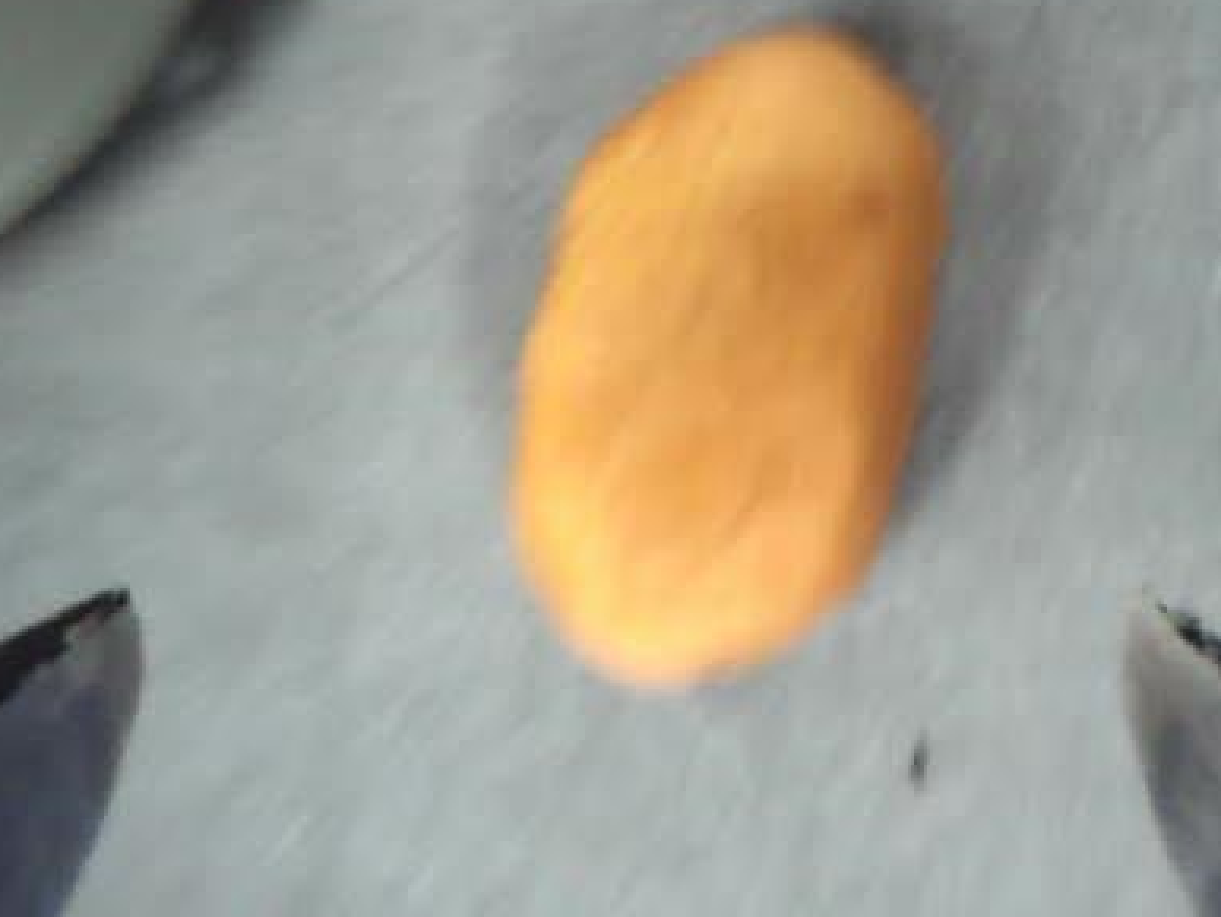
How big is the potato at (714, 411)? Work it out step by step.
True span ≈ 9.3 cm
Opposite edges: (669, 685), (778, 33)
Span in pixels = √((778 - 669)² + (685 - 33)²) = 661 px
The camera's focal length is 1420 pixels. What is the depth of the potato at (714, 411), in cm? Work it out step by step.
Distance = focal length × true span / span in pixels = 1420 × 9.3 / 661 = 20.0 cm
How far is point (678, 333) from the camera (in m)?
0.192
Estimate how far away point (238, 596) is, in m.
0.265
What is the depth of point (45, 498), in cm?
27.7
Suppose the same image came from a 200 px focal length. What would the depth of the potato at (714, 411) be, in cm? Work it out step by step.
Distance = focal length × true span / span in pixels = 200 × 9.3 / 661 = 2.8 cm
